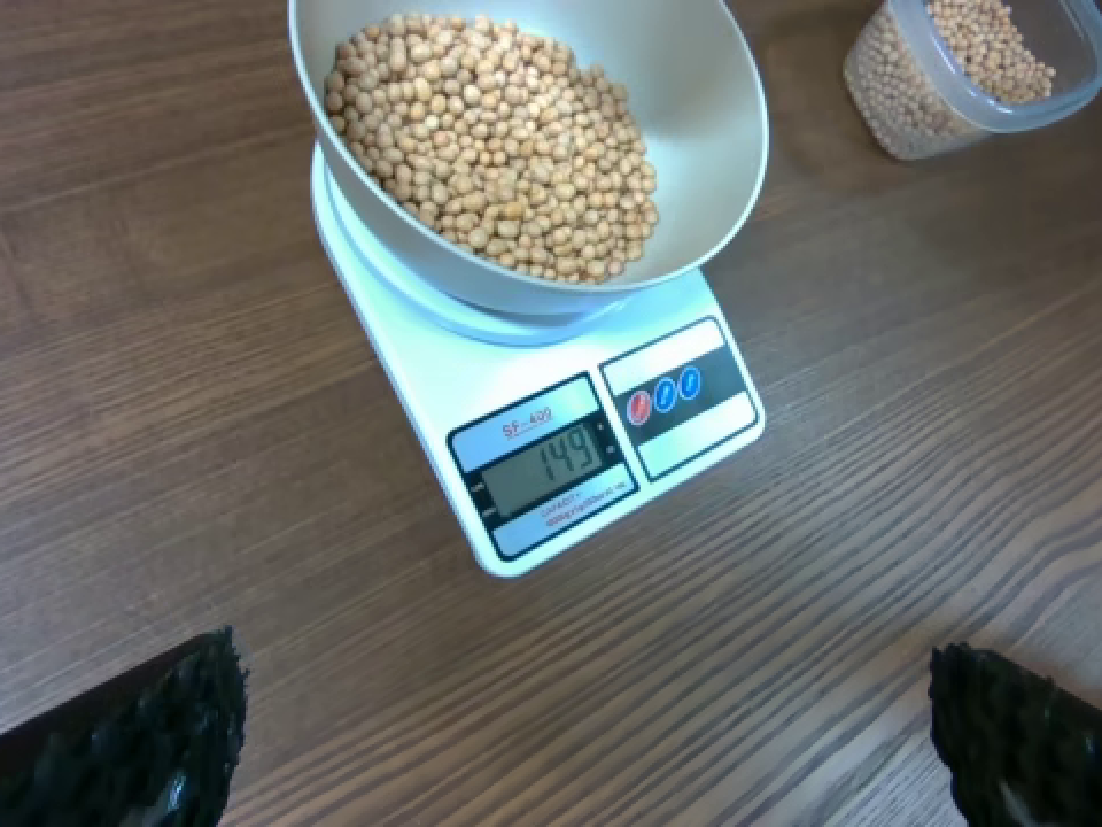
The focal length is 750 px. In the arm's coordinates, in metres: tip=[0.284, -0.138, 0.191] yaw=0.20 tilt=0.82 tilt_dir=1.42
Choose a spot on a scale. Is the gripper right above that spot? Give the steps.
Scale: at (570, 410)
Going straight down, the gripper lands at: (412, 654)
Error right in the picture ≈ 0.053 m
Error up in the picture ≈ 0.097 m
Picture right, in the arm's axes = (cos(yaw), sin(yaw)) = (cos(0.20), sin(0.20)) = (0.980, 0.199)
Picture up, in the arm's axes = (-sin(yaw), cos(yaw)) = (-0.199, 0.980)
Move = error right × picture right + error up × picture up = 0.053 × (0.980, 0.199) + 0.097 × (-0.199, 0.980) = (0.033, 0.106) m
Target = tip + move = (0.284, -0.138) + (0.033, 0.106) = (0.317, -0.032) m
Length of the move = √(0.033² + 0.106²) = 0.111 m
Lined up (within 0.02 m)? 0.111 ≥ 0.02, so no
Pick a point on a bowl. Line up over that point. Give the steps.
Bowl: at (666, 44)
Going straight down, the gripper lands at: (412, 654)
Error right in the picture ≈ 0.072 m
Error up in the picture ≈ 0.239 m
Picture right, in the arm's axes = (cos(yaw), sin(yaw)) = (cos(0.20), sin(0.20)) = (0.980, 0.199)
Picture up, in the arm's axes = (-sin(yaw), cos(yaw)) = (-0.199, 0.980)
Move = error right × picture right + error up × picture up = 0.072 × (0.980, 0.199) + 0.239 × (-0.199, 0.980) = (0.023, 0.249) m
Target = tip + move = (0.284, -0.138) + (0.023, 0.249) = (0.307, 0.111) m
Length of the move = √(0.023² + 0.249²) = 0.250 m
Lined up before the move (within 0.02 m)? 0.250 ≥ 0.02, so no
